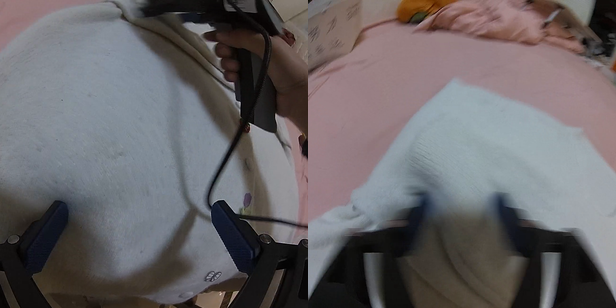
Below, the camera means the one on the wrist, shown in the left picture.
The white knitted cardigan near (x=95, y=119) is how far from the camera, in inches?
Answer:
approx. 3.9in
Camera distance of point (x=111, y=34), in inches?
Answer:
approx. 4.9in
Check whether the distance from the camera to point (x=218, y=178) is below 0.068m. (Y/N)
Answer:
N
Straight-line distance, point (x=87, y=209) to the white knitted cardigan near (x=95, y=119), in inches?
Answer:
approx. 2.1in
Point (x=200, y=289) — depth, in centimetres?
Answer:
approx. 13.3cm
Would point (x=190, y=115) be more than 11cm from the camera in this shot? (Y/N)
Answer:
Y
